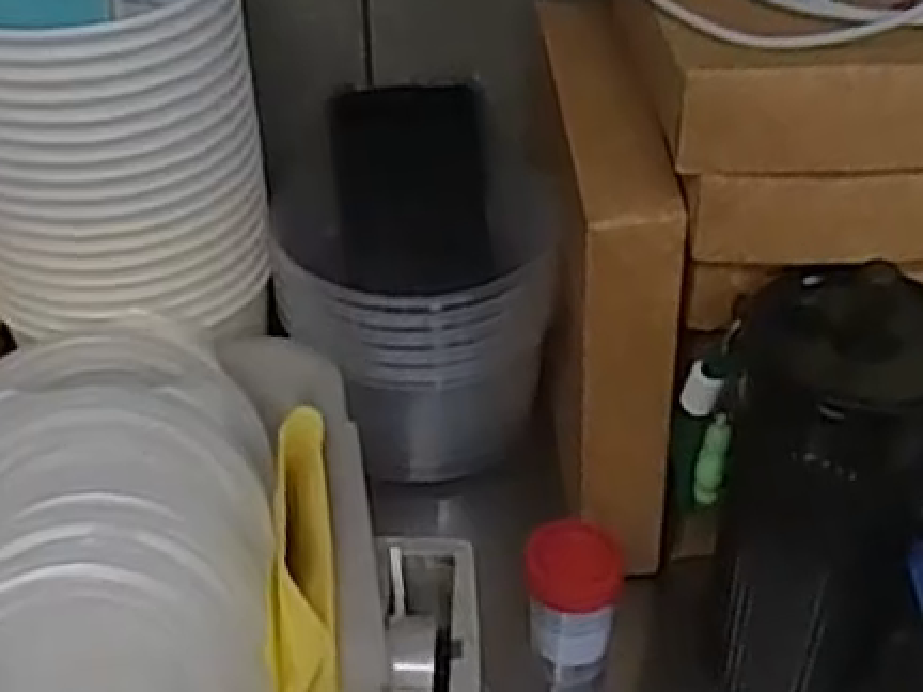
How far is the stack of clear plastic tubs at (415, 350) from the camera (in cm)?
68.2
